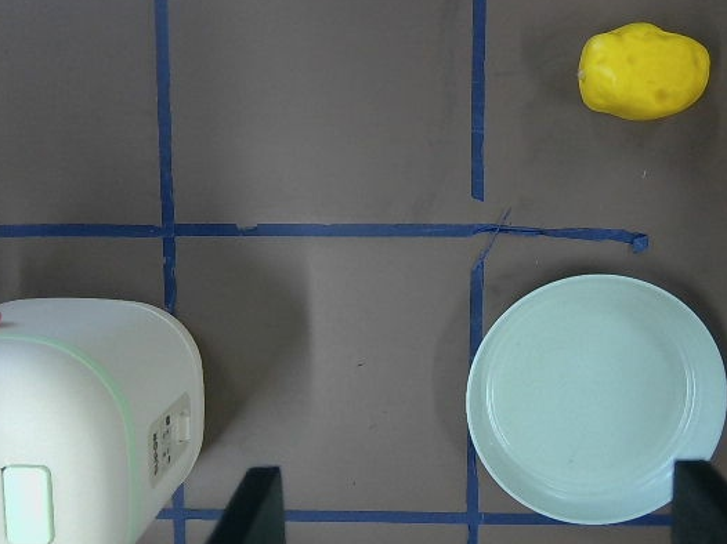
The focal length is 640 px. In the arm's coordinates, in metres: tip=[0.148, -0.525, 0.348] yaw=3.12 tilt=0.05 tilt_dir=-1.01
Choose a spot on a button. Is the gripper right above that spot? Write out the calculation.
Button: pixel (25, 483)
Where the gripper would land: (455, 295)
Offset right in the image ~ -0.234 m
Offset up in the image ~ -0.074 m
Image right, in the arm's axes = (cos(yaw), sin(yaw)) = (cos(3.12), sin(3.12)) = (-1.000, 0.022)
Image up, in the arm's axes = (-sin(yaw), cos(yaw)) = (-0.022, -1.000)
Move = offset right * image right + offset up * image up = -0.234 * (-1.000, 0.022) + (-0.074) * (-0.022, -1.000) = (0.236, 0.069) m
Goal = tip + move = (0.148, -0.525) + (0.236, 0.069) = (0.384, -0.456) m
Distance to move = sqrt(0.236**2 + 0.069**2) = 0.246 m
Lined up (within 0.02 m)? 0.246 >= 0.02, so no
